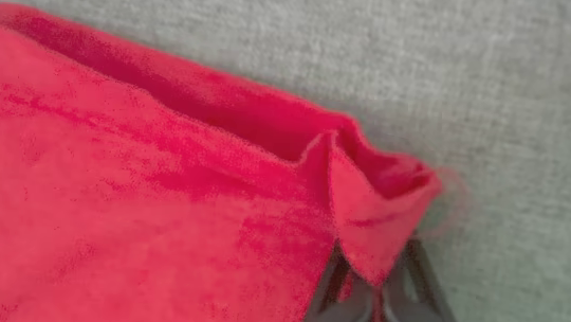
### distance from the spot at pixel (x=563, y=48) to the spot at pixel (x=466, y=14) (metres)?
0.020 m

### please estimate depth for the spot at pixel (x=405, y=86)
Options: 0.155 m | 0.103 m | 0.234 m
0.103 m

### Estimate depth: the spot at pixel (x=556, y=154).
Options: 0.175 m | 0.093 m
0.093 m

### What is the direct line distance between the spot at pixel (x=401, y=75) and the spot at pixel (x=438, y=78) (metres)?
0.007 m

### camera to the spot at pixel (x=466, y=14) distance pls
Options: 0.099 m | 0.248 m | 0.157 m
0.099 m

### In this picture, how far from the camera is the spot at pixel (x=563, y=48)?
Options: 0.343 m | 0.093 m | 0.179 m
0.093 m

